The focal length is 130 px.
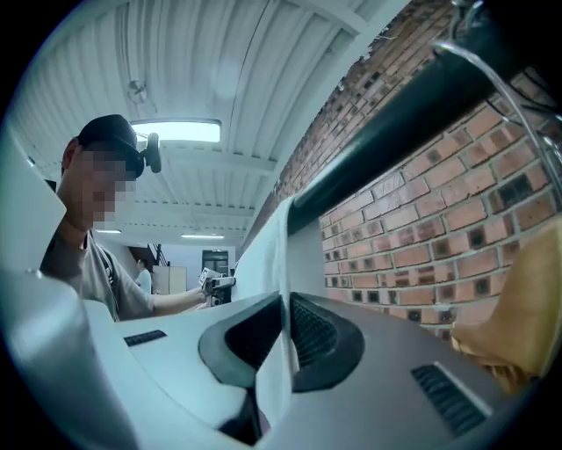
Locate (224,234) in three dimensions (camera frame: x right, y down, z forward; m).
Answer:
(-1.879, 0.213, 3.906)

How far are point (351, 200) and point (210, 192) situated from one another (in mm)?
2435

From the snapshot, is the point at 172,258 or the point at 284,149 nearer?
the point at 284,149

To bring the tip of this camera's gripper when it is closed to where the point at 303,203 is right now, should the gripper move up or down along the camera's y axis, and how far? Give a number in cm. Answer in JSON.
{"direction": "up", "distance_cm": 7.3}

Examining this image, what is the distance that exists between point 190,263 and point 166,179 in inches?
179.92

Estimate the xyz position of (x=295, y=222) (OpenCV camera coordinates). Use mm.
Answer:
(10, -4, 121)

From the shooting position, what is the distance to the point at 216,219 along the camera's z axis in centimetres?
327.2

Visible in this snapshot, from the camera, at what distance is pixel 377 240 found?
414 millimetres

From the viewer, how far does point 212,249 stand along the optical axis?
527.4 cm

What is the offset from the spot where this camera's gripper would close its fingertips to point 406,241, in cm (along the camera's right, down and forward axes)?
(37.2, -1.1, 21.2)

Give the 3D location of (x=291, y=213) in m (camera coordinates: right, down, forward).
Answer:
(0.006, -0.013, 0.118)

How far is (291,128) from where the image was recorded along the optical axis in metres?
1.28

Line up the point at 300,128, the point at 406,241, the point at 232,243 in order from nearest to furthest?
the point at 406,241
the point at 300,128
the point at 232,243

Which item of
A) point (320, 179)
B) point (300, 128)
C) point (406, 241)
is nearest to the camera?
point (320, 179)

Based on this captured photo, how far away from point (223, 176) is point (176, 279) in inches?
216.66

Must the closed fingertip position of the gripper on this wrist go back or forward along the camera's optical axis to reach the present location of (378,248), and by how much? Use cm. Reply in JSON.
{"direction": "forward", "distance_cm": 29.9}

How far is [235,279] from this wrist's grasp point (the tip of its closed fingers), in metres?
0.32

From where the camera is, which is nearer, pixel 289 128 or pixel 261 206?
pixel 289 128

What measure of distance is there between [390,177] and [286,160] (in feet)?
3.39

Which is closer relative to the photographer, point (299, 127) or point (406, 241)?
point (406, 241)

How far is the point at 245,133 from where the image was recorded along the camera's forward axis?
1.28 m

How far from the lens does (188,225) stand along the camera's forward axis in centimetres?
344.4

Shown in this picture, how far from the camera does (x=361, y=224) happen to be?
1.579 feet

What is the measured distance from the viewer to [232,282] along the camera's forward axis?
37.3 cm

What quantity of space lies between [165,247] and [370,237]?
7069 mm

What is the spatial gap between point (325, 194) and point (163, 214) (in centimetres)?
400.5

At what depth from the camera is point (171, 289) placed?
433.0 centimetres
